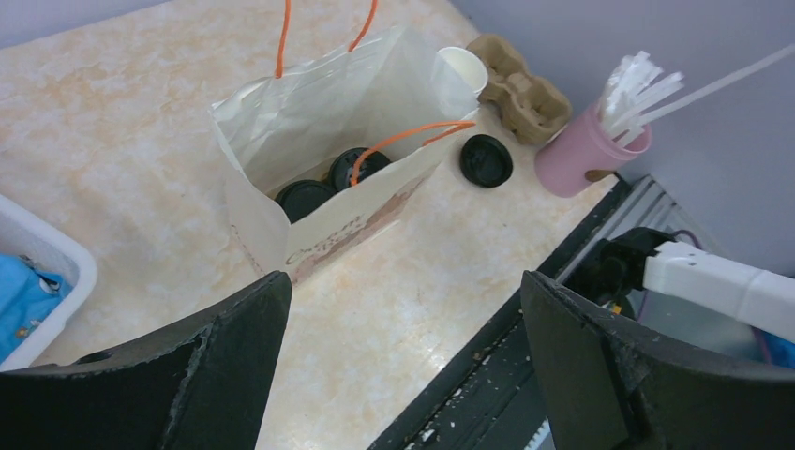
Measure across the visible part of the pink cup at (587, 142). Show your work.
Real size ≈ 9.8 cm
Edge pixels: (573, 122), (607, 172)
Apparent size = √((607 - 573)² + (172 - 122)²) = 60 px
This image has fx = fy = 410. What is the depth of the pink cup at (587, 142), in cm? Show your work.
Depth = focal length × real size / apparent size = 410 × 9.8 / 60 = 67.0 cm
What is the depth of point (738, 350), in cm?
70.9
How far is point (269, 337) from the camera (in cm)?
12.5
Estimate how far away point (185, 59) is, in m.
0.608
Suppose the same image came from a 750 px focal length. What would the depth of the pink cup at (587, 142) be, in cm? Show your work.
Depth = focal length × real size / apparent size = 750 × 9.8 / 60 = 122.5 cm
